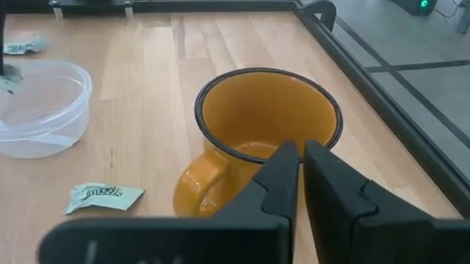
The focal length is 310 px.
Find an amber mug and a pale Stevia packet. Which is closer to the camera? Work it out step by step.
Amber mug: pixel (263, 107), depth ≈ 28.8 cm
Pale Stevia packet: pixel (99, 194), depth ≈ 26.1 cm
Depths: 26.1 < 28.8
Answer: pale Stevia packet
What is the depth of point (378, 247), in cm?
5.0
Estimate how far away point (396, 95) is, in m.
2.018
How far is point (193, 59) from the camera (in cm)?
45.8
